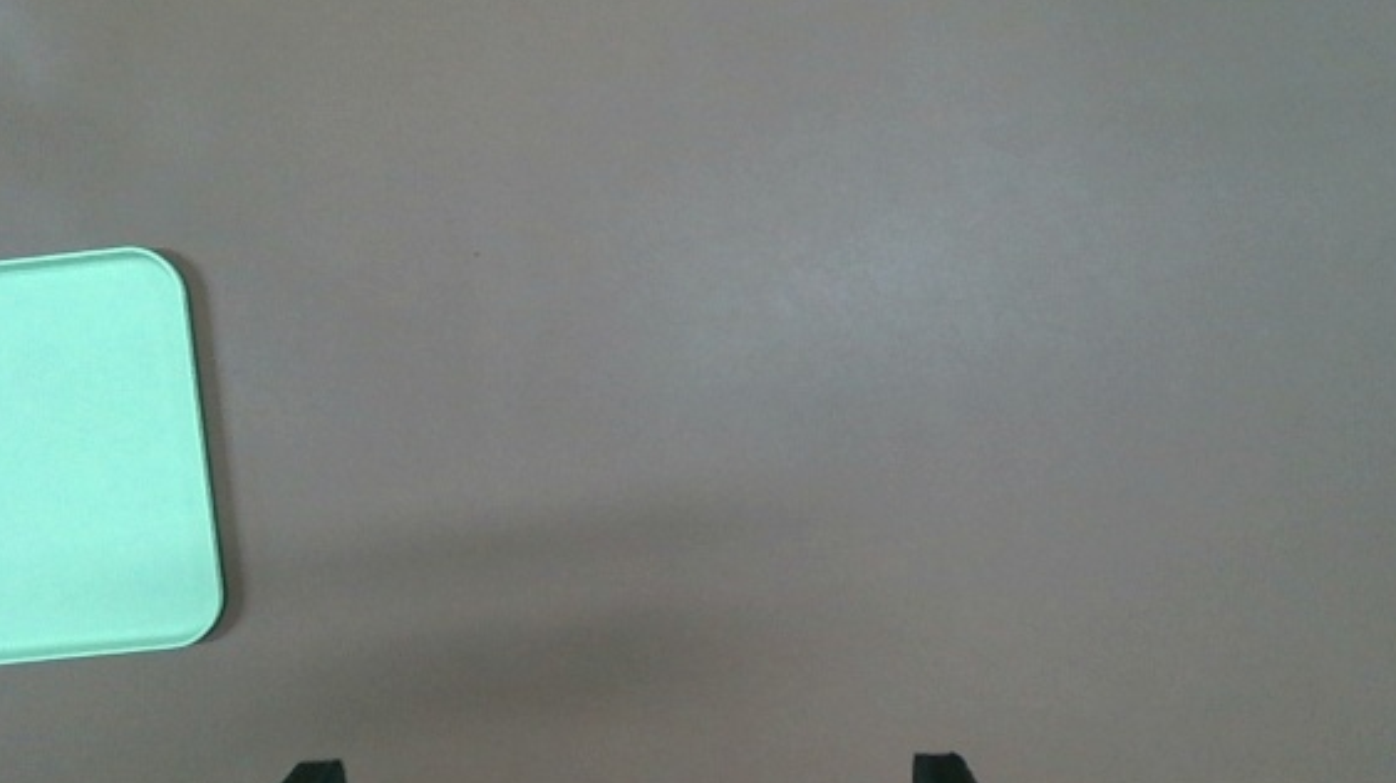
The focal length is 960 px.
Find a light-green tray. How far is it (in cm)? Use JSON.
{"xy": [53, 469], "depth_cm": 63.6}
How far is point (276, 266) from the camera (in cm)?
62.9
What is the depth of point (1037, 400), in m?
0.620
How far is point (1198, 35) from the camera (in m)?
0.607
